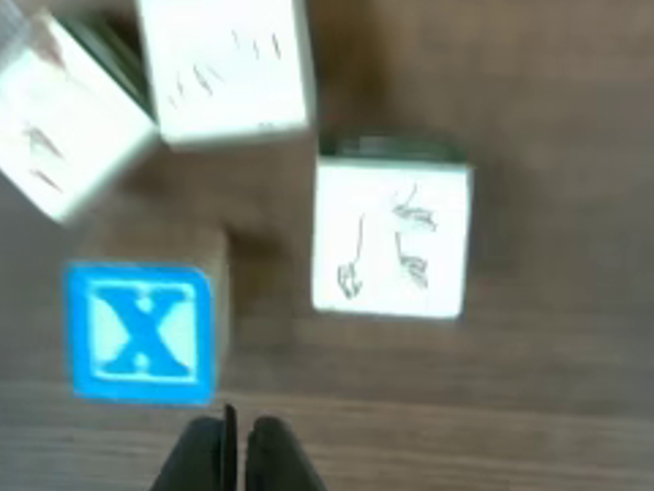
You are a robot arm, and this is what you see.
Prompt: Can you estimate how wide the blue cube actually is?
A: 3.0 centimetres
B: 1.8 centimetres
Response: A

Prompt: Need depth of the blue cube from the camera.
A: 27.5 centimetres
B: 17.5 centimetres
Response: B

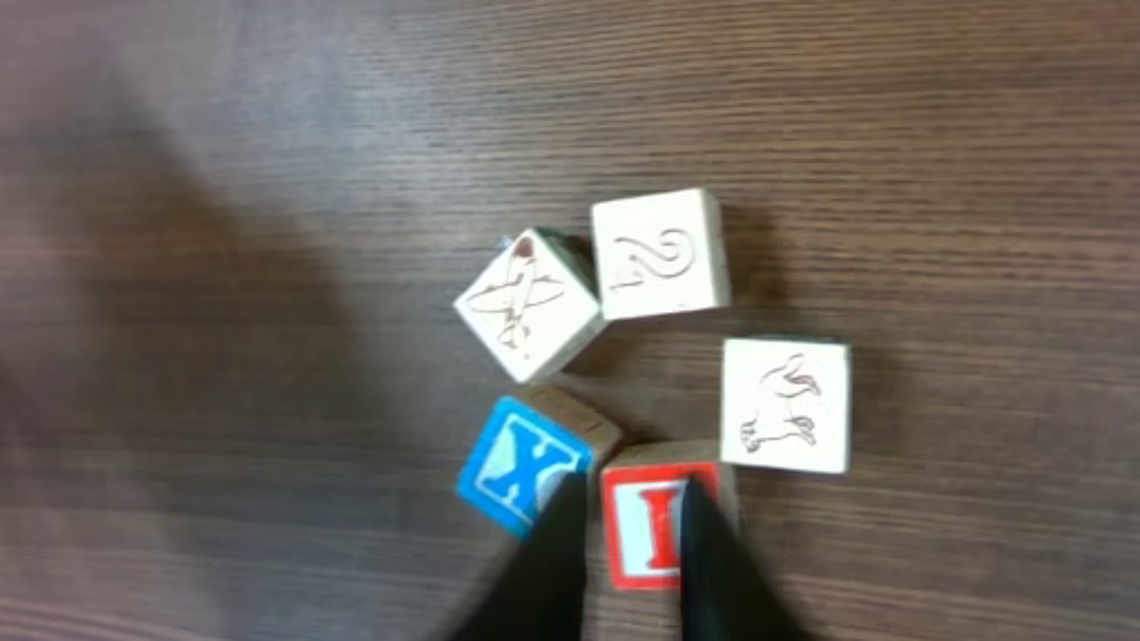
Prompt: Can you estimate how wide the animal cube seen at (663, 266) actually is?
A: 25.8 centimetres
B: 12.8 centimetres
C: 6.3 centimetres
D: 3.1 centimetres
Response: D

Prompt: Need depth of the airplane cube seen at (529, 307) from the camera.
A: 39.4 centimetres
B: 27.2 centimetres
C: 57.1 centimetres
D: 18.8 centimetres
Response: D

